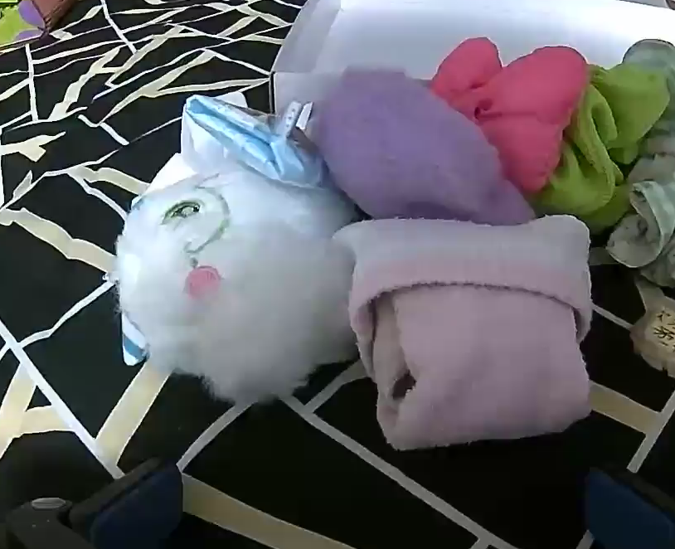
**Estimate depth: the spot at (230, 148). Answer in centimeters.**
Around 17.9 cm.

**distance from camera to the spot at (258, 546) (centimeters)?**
Around 14.0 cm.

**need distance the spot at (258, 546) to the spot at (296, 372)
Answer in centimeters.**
Around 4.7 cm.

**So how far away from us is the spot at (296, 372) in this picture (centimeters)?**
Around 16.3 cm.

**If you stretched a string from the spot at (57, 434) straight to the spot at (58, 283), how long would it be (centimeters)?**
Around 6.7 cm.

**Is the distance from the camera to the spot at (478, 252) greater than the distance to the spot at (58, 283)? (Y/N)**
N.

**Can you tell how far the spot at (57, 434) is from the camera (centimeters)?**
Around 16.6 cm.

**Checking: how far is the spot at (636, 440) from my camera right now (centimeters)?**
Around 15.7 cm.

